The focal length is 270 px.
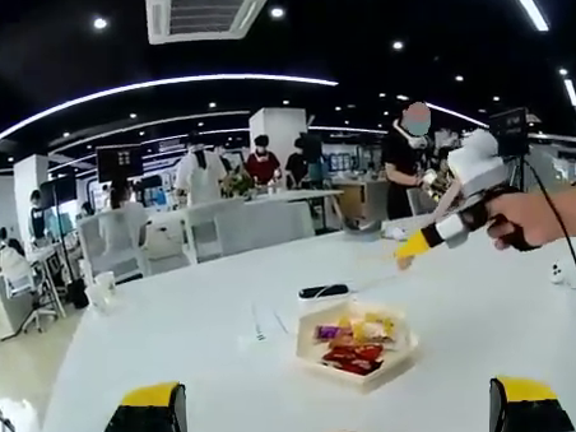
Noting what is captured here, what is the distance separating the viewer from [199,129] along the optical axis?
19.441ft

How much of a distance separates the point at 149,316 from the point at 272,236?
2.217 feet

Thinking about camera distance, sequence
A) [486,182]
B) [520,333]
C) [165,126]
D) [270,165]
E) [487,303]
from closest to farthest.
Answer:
1. [486,182]
2. [520,333]
3. [487,303]
4. [270,165]
5. [165,126]

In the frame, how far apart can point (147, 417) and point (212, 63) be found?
4.332 m

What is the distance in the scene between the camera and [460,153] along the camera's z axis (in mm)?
282

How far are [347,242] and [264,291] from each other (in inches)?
18.83

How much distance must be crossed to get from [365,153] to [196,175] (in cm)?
413.0

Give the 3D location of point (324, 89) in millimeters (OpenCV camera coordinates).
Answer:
(667, -2720, 5294)

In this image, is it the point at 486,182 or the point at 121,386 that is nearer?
the point at 486,182

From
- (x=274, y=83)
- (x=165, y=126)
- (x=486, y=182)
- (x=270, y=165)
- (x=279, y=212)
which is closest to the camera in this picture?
(x=486, y=182)

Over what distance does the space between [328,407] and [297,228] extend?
3.199 ft

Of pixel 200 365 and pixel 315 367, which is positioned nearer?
pixel 315 367

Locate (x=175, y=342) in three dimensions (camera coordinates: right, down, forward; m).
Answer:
(-0.246, 0.248, 0.483)

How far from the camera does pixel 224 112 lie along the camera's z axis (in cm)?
563.8

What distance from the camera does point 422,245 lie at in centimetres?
30.1

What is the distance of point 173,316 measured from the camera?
59.5 cm

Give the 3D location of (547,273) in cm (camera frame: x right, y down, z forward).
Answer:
(77.6, 14.0, 51.7)

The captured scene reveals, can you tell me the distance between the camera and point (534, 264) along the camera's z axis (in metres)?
0.591

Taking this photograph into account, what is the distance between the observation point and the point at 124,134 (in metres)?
5.345

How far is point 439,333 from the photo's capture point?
0.401 metres

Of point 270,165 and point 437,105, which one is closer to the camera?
point 270,165

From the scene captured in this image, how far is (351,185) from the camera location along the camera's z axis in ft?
15.883

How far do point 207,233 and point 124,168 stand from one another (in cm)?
139.7
